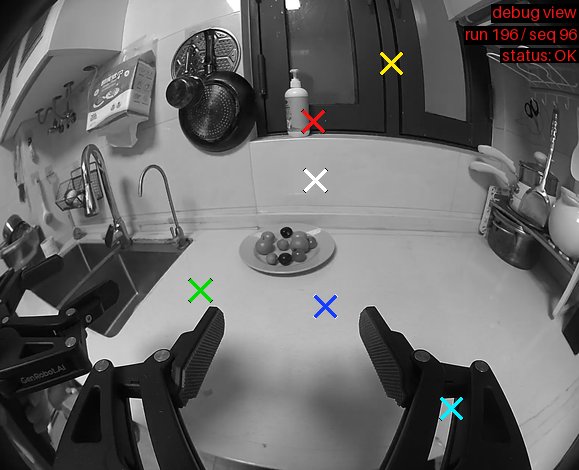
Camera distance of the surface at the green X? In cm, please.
42.2
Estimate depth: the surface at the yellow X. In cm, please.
44.8
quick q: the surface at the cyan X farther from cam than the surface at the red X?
no
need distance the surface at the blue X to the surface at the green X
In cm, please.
24.3
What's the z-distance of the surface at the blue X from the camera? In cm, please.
36.7
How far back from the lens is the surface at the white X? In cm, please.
58.1
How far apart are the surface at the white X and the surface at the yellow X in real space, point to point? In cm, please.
41.4
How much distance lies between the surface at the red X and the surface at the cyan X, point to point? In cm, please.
67.8
